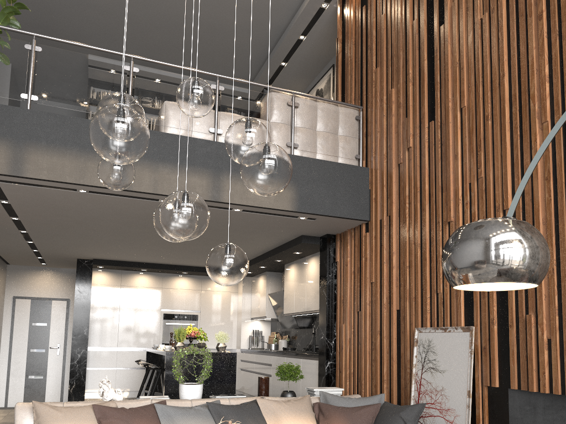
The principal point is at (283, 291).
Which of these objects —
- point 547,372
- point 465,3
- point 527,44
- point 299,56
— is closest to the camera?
point 547,372

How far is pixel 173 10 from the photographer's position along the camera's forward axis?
686 centimetres

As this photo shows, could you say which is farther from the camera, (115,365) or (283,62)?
(115,365)

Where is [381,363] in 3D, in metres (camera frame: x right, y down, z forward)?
(1.01, 0.75, 4.98)

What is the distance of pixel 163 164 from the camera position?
4.53 meters

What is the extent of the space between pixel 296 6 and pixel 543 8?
4280 millimetres

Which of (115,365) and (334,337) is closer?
(334,337)

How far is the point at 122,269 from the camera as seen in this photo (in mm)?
8719

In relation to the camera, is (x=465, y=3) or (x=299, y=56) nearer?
(x=465, y=3)

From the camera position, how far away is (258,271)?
28.4ft

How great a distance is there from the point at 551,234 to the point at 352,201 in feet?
7.82

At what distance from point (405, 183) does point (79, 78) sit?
318 centimetres

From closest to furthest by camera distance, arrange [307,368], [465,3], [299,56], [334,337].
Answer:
[465,3]
[334,337]
[307,368]
[299,56]

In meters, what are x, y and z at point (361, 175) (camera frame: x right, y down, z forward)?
(0.86, -1.27, 5.33)

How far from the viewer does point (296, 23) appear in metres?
6.78

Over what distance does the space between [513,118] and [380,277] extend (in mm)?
2021

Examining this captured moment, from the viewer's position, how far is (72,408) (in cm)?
352

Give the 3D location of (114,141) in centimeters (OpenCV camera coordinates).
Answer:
(-65, -58, 188)

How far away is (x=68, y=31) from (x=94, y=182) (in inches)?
181

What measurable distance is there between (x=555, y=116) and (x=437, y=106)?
131 centimetres

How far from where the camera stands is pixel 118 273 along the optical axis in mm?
8819

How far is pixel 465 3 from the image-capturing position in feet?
13.4

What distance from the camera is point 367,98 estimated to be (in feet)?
18.2
